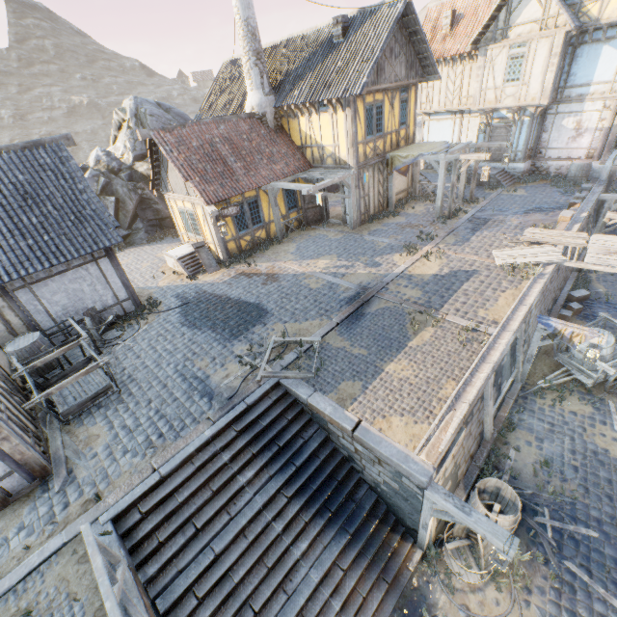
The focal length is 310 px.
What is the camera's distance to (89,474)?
6.69m

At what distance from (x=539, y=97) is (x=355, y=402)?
20030mm

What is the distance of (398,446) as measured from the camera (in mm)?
6266

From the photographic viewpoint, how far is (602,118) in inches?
639

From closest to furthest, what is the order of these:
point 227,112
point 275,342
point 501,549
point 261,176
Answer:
point 501,549 → point 275,342 → point 261,176 → point 227,112

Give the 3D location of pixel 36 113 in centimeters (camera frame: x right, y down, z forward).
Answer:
(-4908, -3518, 5559)

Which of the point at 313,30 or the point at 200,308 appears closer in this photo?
the point at 200,308

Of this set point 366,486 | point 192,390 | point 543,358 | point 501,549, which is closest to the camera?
point 501,549

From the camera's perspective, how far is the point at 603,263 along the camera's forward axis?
33.3 feet

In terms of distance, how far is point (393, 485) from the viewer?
22.0 feet

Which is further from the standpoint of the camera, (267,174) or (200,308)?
(267,174)

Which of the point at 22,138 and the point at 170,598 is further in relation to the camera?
the point at 22,138

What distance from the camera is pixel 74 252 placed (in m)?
9.52

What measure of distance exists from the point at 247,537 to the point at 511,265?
11.7m

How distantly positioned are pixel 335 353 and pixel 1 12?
131 meters

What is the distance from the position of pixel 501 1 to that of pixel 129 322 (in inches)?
931

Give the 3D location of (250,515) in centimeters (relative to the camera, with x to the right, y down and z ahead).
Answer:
(-124, 441, 658)

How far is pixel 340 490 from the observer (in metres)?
7.45

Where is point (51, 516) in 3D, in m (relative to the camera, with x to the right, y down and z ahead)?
(-5.05, 4.08, 6.06)

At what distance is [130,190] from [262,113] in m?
9.46

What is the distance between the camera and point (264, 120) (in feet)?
51.5

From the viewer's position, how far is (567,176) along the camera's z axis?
1739cm

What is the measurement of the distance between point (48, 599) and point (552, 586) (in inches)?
381
